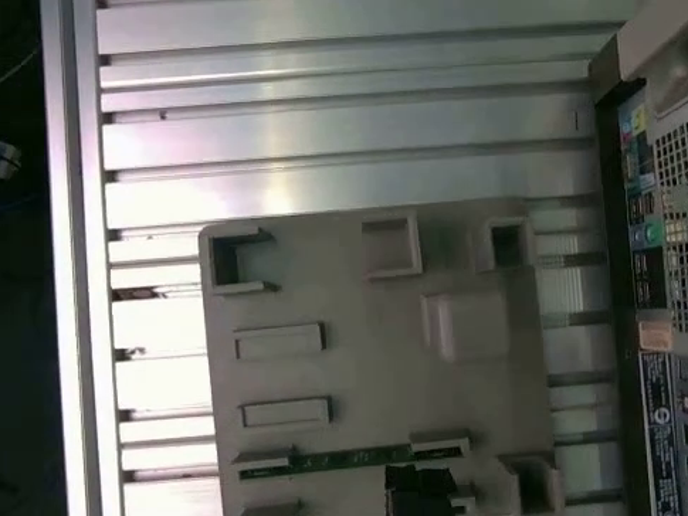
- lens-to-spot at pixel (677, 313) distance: 298 millimetres.
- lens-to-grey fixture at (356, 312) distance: 363 millimetres.
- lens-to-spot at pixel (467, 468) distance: 352 millimetres.
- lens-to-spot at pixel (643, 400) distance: 341 millimetres.
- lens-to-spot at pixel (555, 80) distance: 376 millimetres.
